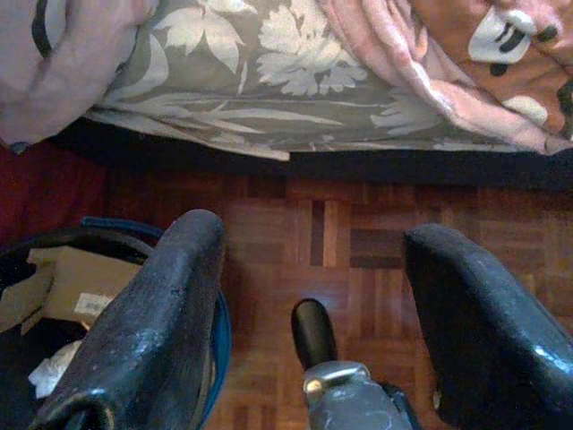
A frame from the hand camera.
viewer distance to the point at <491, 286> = 0.066 metres.
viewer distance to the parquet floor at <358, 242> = 0.709 metres.
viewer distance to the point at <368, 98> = 0.351 metres.
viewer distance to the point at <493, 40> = 0.285 metres.
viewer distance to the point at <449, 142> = 0.451 metres.
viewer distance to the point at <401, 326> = 0.682 metres.
